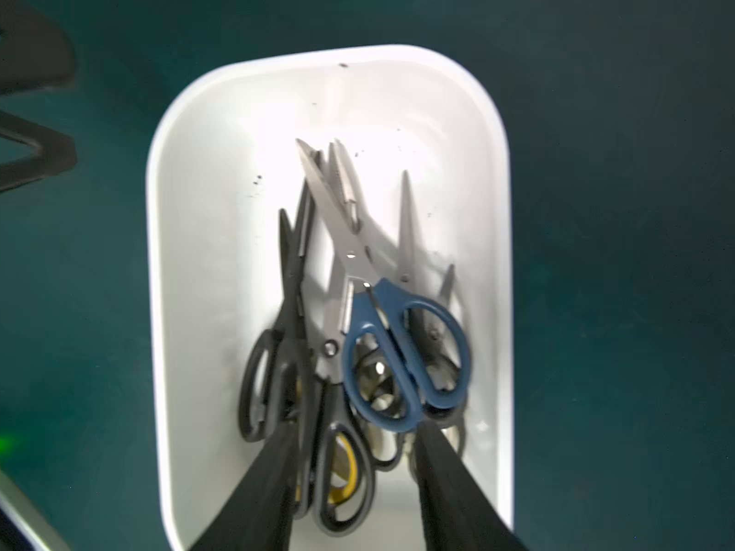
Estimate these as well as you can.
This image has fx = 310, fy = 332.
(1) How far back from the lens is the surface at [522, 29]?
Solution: about 19.8 cm
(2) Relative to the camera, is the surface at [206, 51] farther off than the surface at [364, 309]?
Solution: yes
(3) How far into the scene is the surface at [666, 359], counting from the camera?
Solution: about 19.7 cm
